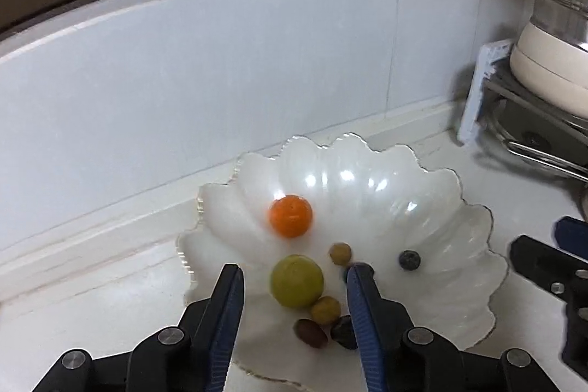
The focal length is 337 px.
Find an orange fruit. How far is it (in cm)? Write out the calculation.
Pixel: (291, 217)
Endpoints: (267, 217), (313, 217)
Apparent span = 313 - 267 = 46 px
Real span ~ 4.8 cm
Distance = focal length * real span / apparent span = 337 * 4.8 / 46 = 35.2 cm
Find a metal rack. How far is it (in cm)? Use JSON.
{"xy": [546, 112], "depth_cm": 32.7}
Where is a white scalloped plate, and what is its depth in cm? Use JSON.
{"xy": [414, 194], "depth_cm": 35.2}
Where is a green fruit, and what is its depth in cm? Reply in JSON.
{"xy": [297, 281], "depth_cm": 27.0}
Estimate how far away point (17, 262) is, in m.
0.279
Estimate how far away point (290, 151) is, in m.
0.374
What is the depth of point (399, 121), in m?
0.455
